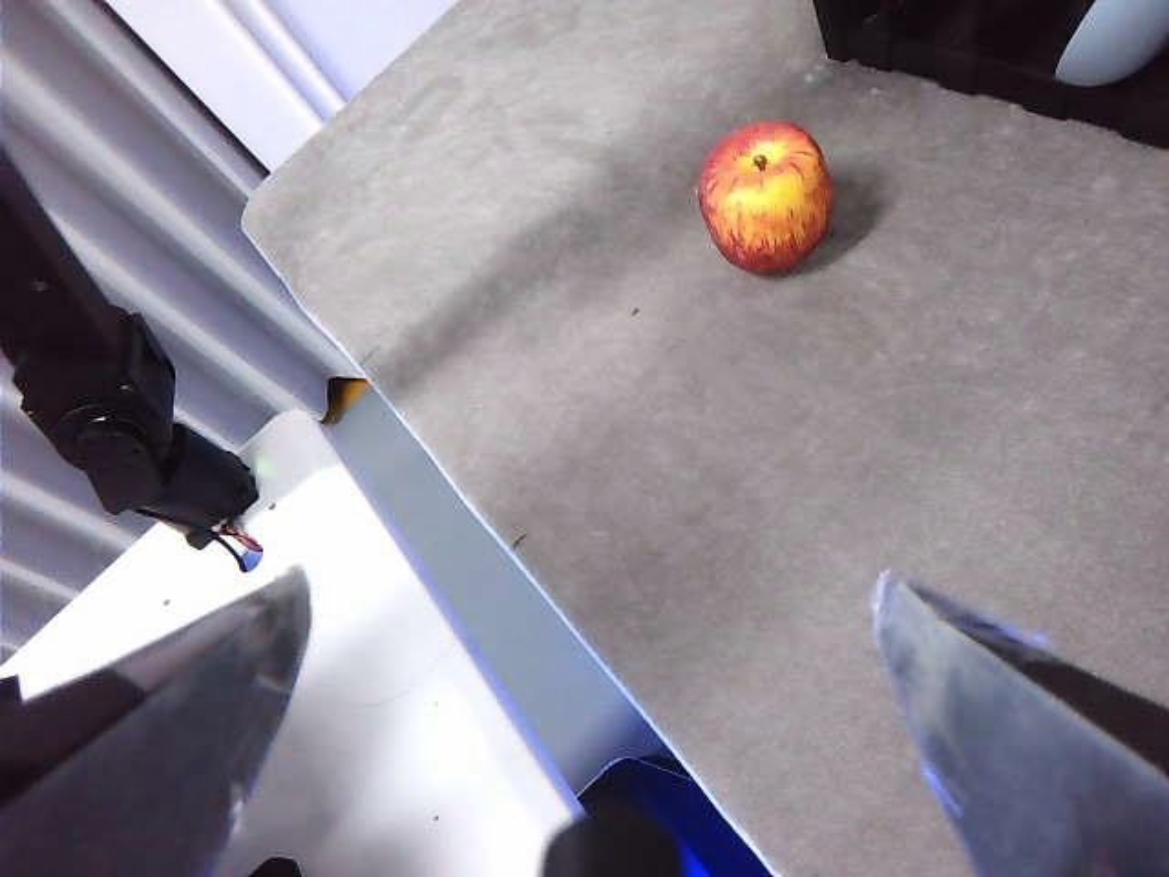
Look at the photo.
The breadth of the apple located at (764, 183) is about 6.8 cm.
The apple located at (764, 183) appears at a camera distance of 42.2 cm.
